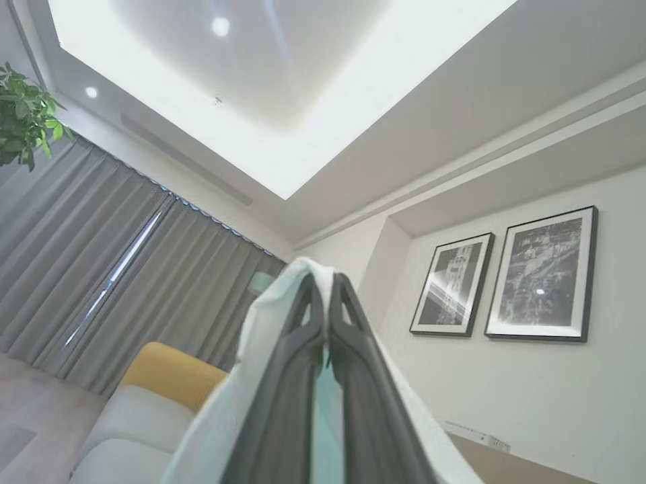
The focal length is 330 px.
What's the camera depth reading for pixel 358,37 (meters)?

Roughly 1.83 m.

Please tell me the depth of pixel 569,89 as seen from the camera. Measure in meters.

Roughly 1.47 m.

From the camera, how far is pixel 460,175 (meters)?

Roughly 1.95 m.

